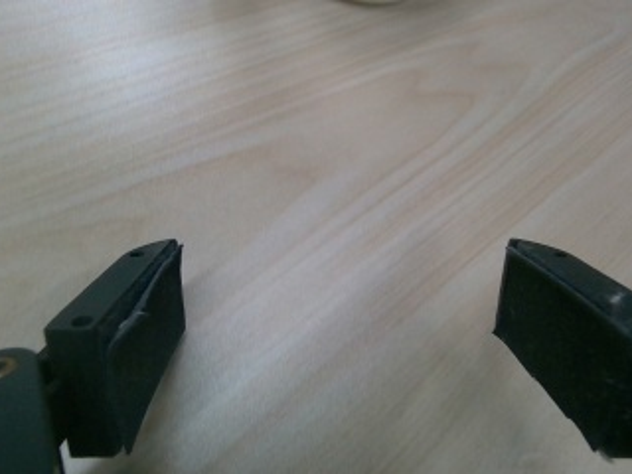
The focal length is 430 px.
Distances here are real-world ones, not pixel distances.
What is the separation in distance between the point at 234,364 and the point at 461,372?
59 mm

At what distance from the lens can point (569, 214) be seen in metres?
0.150

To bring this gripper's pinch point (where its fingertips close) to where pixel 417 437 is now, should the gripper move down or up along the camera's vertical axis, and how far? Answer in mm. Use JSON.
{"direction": "down", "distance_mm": 40}

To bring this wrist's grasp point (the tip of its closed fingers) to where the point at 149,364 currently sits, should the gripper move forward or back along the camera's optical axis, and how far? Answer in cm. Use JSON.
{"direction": "back", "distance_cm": 4.0}

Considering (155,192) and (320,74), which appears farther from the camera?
(320,74)

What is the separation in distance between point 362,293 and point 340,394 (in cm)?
2.8

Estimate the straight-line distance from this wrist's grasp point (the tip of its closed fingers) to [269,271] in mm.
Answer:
18

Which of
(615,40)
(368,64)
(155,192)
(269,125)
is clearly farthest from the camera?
(615,40)

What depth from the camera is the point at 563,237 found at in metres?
0.144

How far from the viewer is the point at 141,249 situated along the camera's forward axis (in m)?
0.084

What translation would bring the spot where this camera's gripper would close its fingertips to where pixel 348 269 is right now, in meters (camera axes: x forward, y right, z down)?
(0.008, 0.004, 0.002)

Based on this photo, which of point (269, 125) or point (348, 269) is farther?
point (269, 125)

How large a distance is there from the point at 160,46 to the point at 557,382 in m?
0.156

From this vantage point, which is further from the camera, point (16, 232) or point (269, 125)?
point (269, 125)

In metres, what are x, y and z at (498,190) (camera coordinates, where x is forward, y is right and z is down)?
(0.149, 0.062, -0.016)

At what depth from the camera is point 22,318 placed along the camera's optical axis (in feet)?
0.320

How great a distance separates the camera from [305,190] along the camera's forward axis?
0.133m

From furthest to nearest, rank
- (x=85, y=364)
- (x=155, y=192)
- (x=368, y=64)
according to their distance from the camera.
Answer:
1. (x=368, y=64)
2. (x=155, y=192)
3. (x=85, y=364)

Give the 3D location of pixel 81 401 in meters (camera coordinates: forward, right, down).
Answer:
(0.062, -0.035, 0.025)

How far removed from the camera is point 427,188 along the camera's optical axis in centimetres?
14.3

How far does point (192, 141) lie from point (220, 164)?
0.041 ft

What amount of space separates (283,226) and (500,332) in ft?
0.216

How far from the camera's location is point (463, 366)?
11.4 centimetres

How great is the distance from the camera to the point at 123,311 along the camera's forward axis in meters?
0.068

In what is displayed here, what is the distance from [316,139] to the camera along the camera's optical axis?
0.144m

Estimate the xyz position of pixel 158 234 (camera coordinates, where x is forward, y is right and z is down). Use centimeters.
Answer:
(11.5, -4.3, -0.1)
